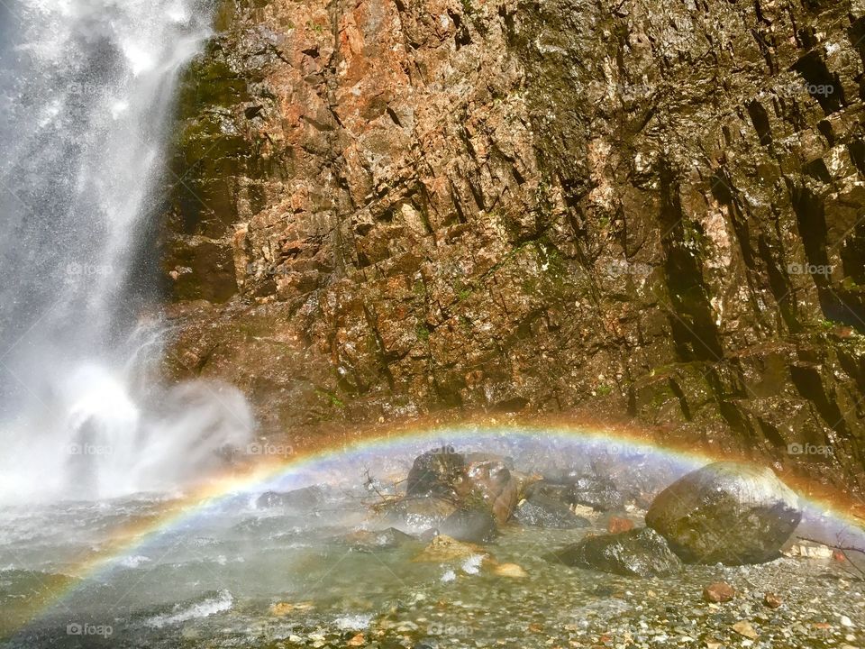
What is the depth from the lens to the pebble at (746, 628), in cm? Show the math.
Edge pixels: (734, 623), (758, 637)
Physical size across the view ≈ 32.8 cm
Size in pixels = √((758 - 734)² + (637 - 623)²) = 28 px
Focal length ≈ 560 px
Depth = focal length × physical size / size in pixels = 560 × 32.8 / 28 = 656.0 cm
